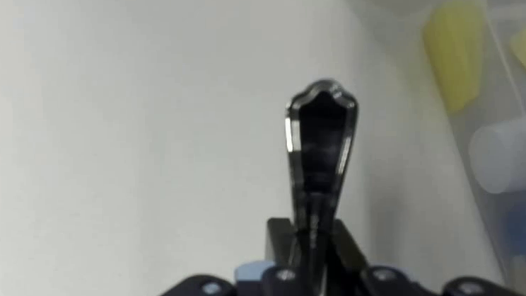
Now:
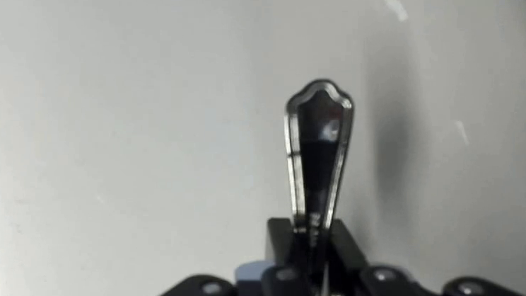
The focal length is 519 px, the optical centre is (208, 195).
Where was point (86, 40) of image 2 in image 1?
[148, 98]
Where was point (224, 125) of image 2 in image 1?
[247, 180]
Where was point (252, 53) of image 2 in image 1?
[272, 133]
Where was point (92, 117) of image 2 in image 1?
[144, 156]
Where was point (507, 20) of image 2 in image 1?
[442, 145]
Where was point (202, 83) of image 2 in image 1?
[234, 147]
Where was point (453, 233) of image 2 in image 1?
hidden
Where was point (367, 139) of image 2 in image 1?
[348, 209]
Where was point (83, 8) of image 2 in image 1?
[148, 74]
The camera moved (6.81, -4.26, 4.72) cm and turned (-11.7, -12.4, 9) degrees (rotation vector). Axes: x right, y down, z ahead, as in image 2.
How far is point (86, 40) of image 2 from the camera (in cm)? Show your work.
In image 1: (148, 98)
Lens distortion: small
Corrected for the turn = (148, 98) rotated by (11.7, 12.4, -9) degrees = (236, -14)
Parallax in x = 236 - 86 = 150 px
Pixels from centre = 236 - 208 = 28 px
Depth = (focal length * move right - pixels from centre * move ahead) / parallax = (519 * 6.81 - 28 * 4.72) / 150 = (3534.39 - 132.16) / 150 = 3402.23 / 150 = 22.7 cm
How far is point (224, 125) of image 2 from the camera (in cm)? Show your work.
In image 1: (247, 180)
Lens distortion: small
Corrected for the turn = (247, 180) rotated by (11.7, 12.4, -9) degrees = (355, 53)
Parallax in x = 355 - 224 = 131 px
Pixels from centre = 355 - 208 = 147 px
Depth = (focal length * move right - pixels from centre * move ahead) / parallax = (519 * 6.81 - 147 * 4.72) / 131 = (3534.39 - 693.84) / 131 = 2840.55 / 131 = 21.7 cm
